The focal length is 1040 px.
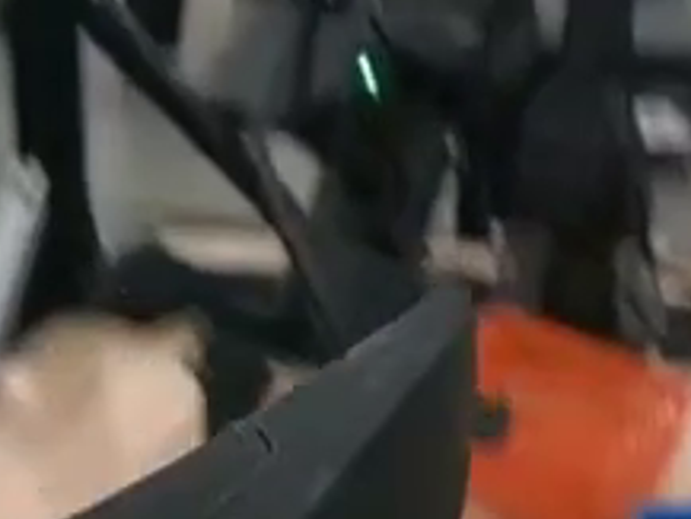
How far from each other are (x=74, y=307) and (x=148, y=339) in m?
0.071

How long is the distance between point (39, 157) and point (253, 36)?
0.361m

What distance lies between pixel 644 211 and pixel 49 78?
400 mm

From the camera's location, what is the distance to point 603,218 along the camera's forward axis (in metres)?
0.674

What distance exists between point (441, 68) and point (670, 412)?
0.805ft

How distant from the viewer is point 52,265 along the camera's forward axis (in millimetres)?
778

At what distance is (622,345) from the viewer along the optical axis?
0.688 meters

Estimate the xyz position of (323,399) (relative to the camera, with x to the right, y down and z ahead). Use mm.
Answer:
(-1, 11, 84)

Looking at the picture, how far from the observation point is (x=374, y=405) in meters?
0.081

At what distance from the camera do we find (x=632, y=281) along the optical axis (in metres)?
0.698

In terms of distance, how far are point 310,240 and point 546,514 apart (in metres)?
0.189

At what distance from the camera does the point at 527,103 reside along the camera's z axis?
65.6cm

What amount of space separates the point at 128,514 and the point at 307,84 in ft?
1.148

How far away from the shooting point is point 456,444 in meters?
0.097

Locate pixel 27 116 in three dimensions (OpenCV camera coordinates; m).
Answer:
(-0.199, -0.096, 0.732)

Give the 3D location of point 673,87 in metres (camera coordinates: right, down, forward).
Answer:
(0.391, -0.205, 1.189)

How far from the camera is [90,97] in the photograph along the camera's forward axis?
74.9 cm

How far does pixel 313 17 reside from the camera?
0.418 meters
